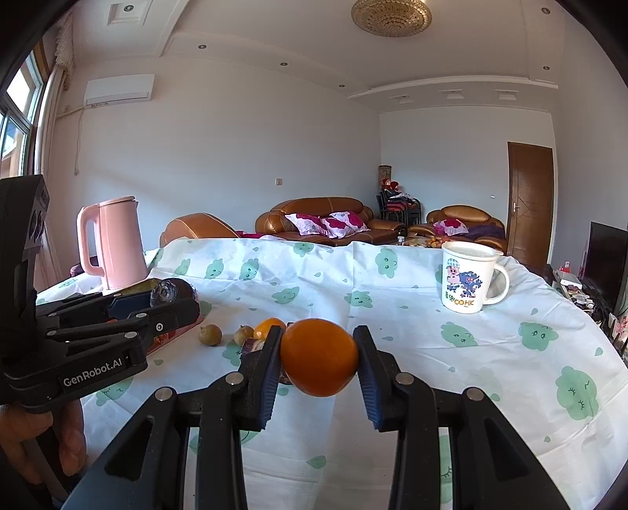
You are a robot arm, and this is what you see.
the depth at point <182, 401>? 6.3 cm.
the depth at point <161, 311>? 12.7 cm.
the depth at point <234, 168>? 255.4 cm.
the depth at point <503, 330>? 24.9 cm.
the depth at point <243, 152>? 257.4 cm.
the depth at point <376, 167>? 440.0 cm.
